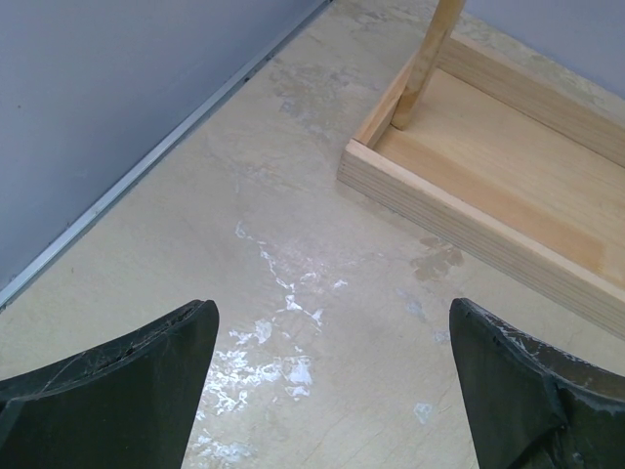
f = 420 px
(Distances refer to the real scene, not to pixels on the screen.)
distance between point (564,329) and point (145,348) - 41.4 cm
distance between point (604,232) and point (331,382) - 35.0 cm
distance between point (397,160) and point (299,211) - 12.6 cm
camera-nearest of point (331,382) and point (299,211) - point (331,382)
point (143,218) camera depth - 40.7 cm
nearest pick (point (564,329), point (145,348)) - point (145,348)
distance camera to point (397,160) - 45.6 cm
